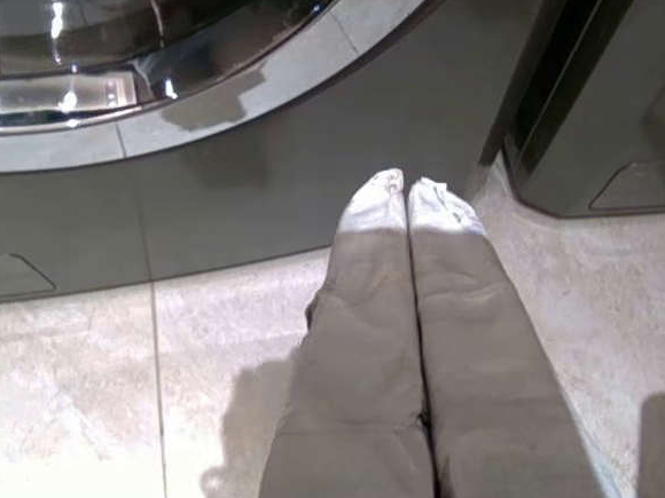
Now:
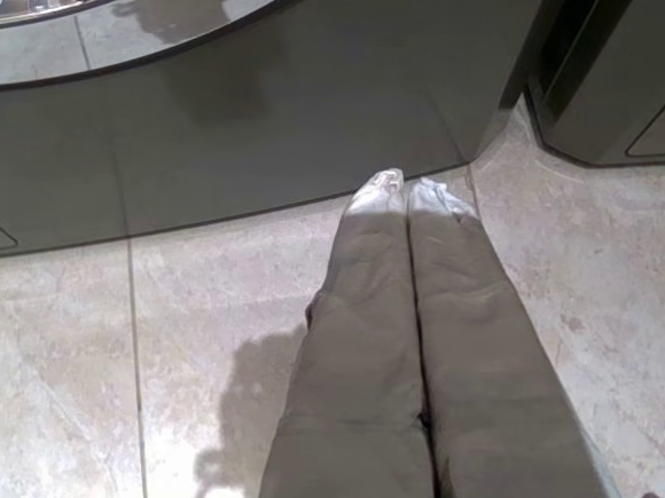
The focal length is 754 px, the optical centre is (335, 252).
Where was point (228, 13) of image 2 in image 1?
[245, 108]
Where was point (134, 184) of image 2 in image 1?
[161, 238]
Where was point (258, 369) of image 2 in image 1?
[264, 394]
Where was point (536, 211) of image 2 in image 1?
[511, 257]
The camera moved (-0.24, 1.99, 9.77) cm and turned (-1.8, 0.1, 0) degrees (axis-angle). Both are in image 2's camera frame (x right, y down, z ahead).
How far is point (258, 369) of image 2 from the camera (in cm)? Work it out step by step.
Same point in image 1: (264, 394)
Lens distortion: small
Corrected for the turn = (264, 394) rotated by (1.8, -0.1, 0) degrees = (263, 370)
Parallax in x = 263 − 258 = 5 px, too small to triangulate
Depth ≈ 69.6 cm
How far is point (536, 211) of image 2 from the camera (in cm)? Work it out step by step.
Same point in image 1: (511, 257)
Lens distortion: small
Corrected for the turn = (511, 257) rotated by (1.8, -0.1, 0) degrees = (510, 233)
Parallax in x = 510 − 536 = -26 px
Pixels from centre = 510 − 335 = 175 px
Depth = (focal length × move right − pixels from centre × move ahead) / parallax = (754 × (-0.24) − 175 × 9.77) / (-26) = (-180.96 − 1709.75) / (-26) = -1890.71 / (-26) = 72.7 cm
